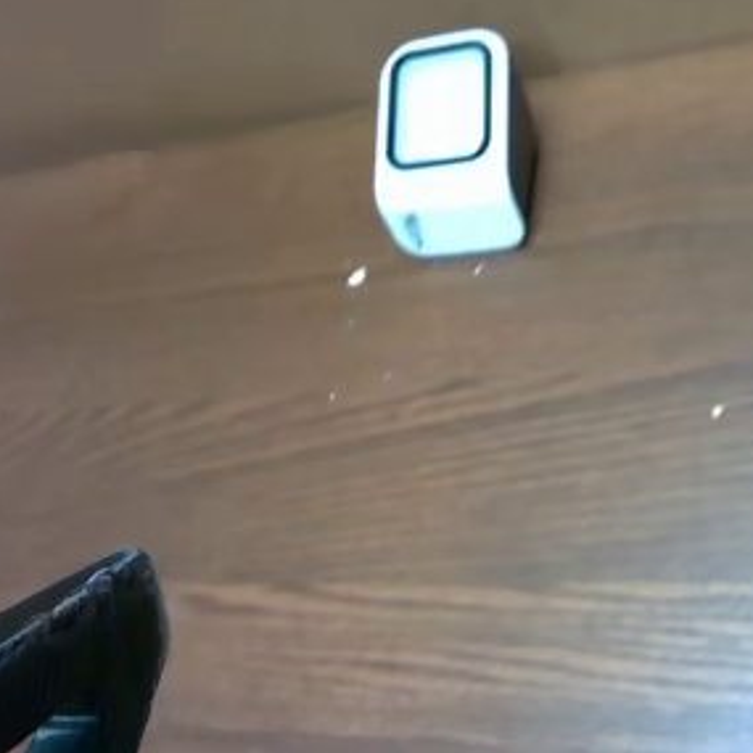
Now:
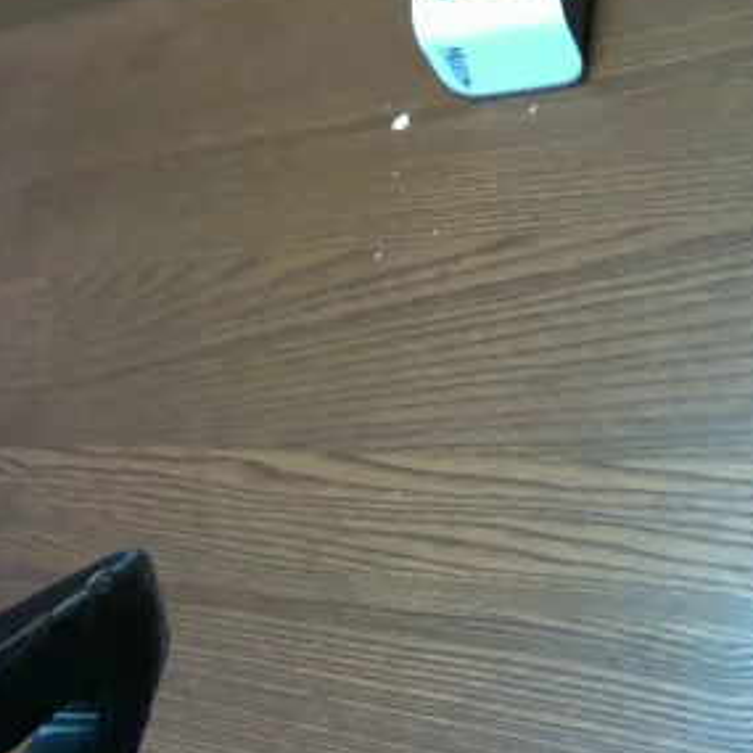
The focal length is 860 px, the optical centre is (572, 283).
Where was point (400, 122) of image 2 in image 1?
[355, 278]
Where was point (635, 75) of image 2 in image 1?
[569, 242]
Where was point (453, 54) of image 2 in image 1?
[409, 219]
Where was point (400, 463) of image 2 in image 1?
[345, 592]
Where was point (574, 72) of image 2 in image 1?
[516, 238]
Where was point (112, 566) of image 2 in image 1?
on the gripper
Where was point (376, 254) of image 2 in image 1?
[329, 397]
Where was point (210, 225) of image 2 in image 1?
[167, 368]
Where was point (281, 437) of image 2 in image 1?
[227, 570]
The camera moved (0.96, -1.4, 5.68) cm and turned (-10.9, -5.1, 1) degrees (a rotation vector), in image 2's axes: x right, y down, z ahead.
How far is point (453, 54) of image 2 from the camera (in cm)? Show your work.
Same point in image 1: (409, 219)
Lens distortion: small
Without the rotation = (409, 219) rotated by (10.9, 5.1, -1) degrees = (481, 54)
Parallax in x = 481 − 453 = 28 px
Pixels from centre = 481 − 572 = -91 px
Depth = (focal length × move right − pixels from centre × move ahead) / parallax = (860 × 0.96 − (-91) × 5.68) / 28 = (825.6 − (-516.88)) / 28 = 1342.48 / 28 = 47.9 cm
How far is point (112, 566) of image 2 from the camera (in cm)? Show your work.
Same point in image 1: it moves with the camera, so can't triangulate
Depth by eye ≈ 8.8 cm
